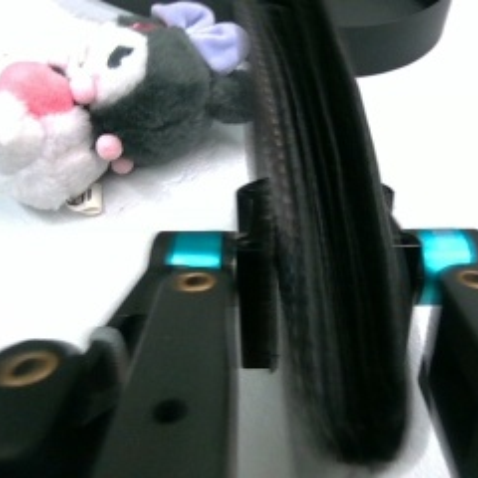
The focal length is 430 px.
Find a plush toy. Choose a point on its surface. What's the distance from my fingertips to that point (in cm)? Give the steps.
Where the fingertips would meet: at (310, 263), depth: about 11.2 cm
Plush toy: at (116, 108), depth: about 16.5 cm
Ahead = object depth - fingertip depth = 16.5 - 11.2 = 5.3 cm
Right of the fingertips: about -7.0 cm
Down from the fingertips: about -5.6 cm
Distance = sqrt(ahead^2 + right^2 + down^2) = sqrt(5.3^2 + (-7.0)^2 + (-5.6)^2) = 10.4 cm
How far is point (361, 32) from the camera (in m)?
0.222
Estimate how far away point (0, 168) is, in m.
0.152
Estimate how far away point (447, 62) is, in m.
0.250
